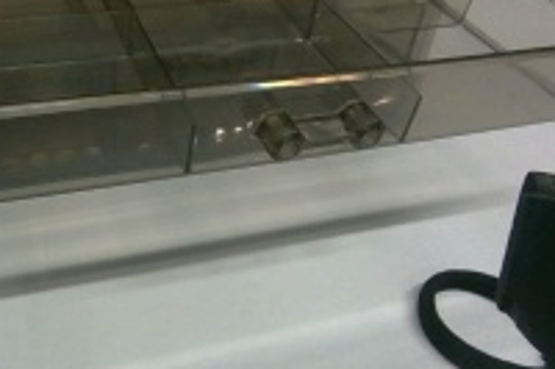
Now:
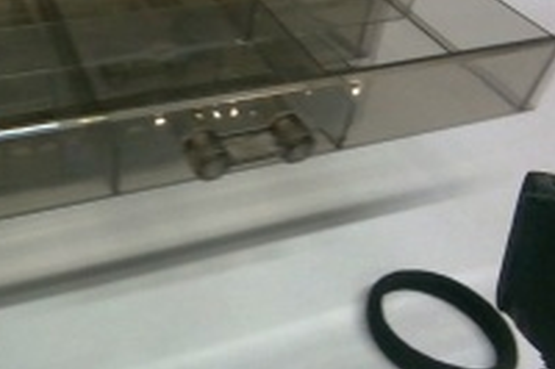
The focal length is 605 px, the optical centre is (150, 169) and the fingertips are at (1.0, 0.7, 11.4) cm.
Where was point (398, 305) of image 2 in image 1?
[450, 304]
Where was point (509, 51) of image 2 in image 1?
out of view
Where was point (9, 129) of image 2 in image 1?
[93, 98]
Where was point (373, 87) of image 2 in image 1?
[439, 81]
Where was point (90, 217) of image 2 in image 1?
[143, 207]
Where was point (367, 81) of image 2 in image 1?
[433, 76]
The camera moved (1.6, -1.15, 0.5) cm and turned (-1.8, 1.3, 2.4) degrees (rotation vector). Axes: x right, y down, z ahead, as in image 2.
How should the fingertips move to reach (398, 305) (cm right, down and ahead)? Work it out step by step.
Same point in image 1: (450, 304)
Lens distortion: small
Corrected for the turn = (450, 304) rotated by (1.8, -1.3, -2.4) degrees = (436, 271)
Shift in x = 436 - 398 = 38 px
Pixels from centre = 436 - 150 = 286 px
Depth = (focal length * move right - pixels from centre * move ahead) / shift = (605 * 1.6 - 286 * 0.5) / 38 = (968 - 143) / 38 = 825 / 38 = 21.7 cm
Right of the camera = (x - centre x) * depth / focal length = (398 - 150) * 21.7 / 605 = 8.9 cm
Down from the camera = (y - centre y) * depth / focal length = (305 - 169) * 21.7 / 605 = 4.9 cm
From the fingertips = (right, down, depth) - fingertips = (8.9, 4.9, 21.7) - (1.0, 0.7, 11.4) = (7.9, 4.2, 10.3) cm
If I closed now, would that point be between the fingertips? no
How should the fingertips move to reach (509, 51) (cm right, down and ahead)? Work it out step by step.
Same point in image 1: out of view, so can't triangulate
Depth by eye: about 17.9 cm
Right of the camera = (x - centre x) * depth / focal length = (509 - 150) * 17.9 / 605 = 10.6 cm
Down from the camera = (y - centre y) * depth / focal length = (51 - 169) * 17.9 / 605 = -3.5 cm
From the fingertips = (right, down, depth) - fingertips = (10.6, -3.5, 17.9) - (1.0, 0.7, 11.4) = (9.6, -4.2, 6.5) cm
If I closed now, would that point be between the fingertips? no
